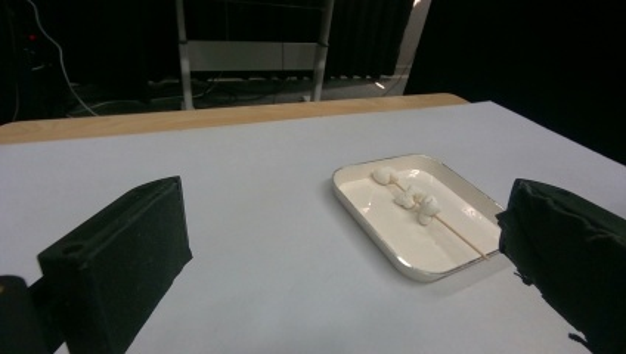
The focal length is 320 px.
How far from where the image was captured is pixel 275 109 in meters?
0.528

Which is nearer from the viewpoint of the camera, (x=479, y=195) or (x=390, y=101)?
(x=479, y=195)

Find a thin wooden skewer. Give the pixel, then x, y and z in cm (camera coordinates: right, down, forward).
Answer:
(465,239), at (13.3, 5.4, 27.9)

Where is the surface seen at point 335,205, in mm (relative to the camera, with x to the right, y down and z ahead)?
(23, 28, 319)

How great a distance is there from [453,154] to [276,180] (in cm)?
25.8

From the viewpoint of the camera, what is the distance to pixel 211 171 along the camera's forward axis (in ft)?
1.108

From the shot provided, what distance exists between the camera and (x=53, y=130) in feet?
1.281

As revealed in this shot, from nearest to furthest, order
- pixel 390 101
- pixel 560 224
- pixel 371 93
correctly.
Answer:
pixel 560 224
pixel 390 101
pixel 371 93

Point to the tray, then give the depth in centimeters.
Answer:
(359, 211), 28.7 centimeters

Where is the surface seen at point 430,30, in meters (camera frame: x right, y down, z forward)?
(0.438, -0.551, 1.191)

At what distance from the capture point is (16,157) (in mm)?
313

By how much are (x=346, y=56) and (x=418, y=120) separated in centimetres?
189.3

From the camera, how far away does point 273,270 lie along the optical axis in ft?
0.807

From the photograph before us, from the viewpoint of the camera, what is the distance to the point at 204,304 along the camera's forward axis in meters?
0.216

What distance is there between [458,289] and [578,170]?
0.347m

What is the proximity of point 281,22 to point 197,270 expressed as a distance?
5.735ft

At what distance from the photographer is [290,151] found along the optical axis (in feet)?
1.287

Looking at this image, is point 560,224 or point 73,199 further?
point 73,199

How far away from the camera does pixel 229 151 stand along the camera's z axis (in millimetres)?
374
